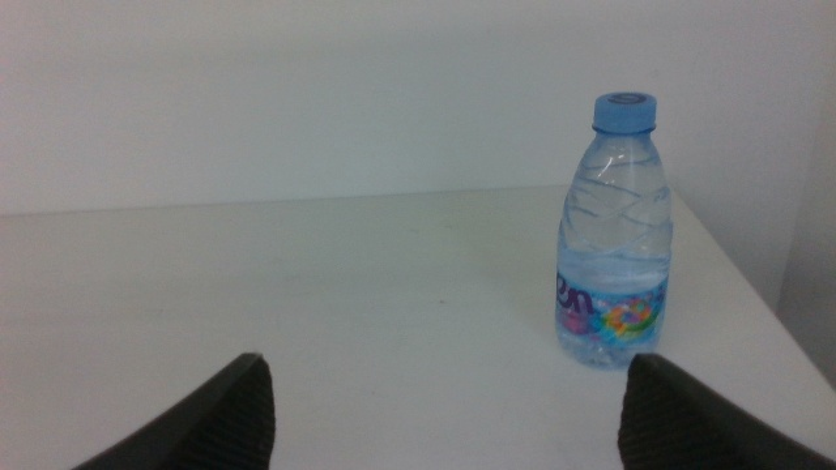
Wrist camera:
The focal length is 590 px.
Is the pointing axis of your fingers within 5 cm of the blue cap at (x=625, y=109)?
no
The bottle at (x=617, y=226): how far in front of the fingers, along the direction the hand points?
0.217 m
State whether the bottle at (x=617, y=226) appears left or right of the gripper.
right
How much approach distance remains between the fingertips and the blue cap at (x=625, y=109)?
0.217 m
